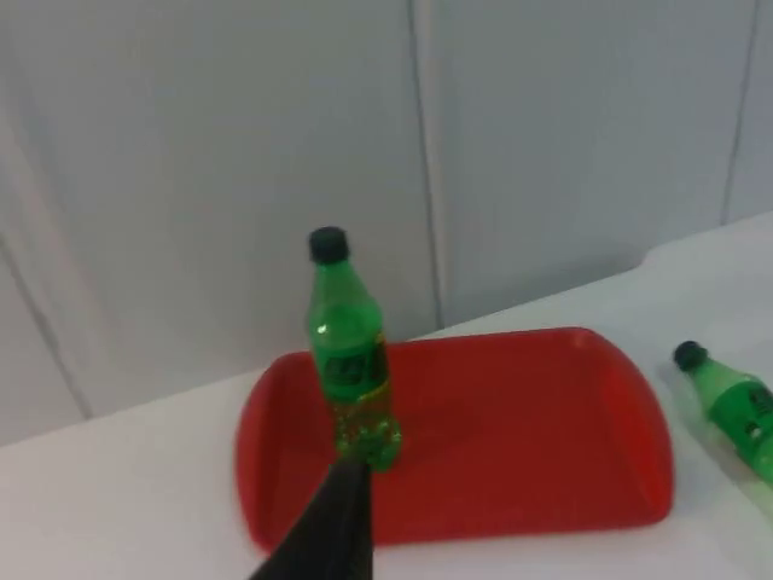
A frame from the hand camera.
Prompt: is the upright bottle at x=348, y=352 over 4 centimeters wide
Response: Yes

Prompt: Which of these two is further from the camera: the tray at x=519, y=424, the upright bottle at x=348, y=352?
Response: The tray, by depth.

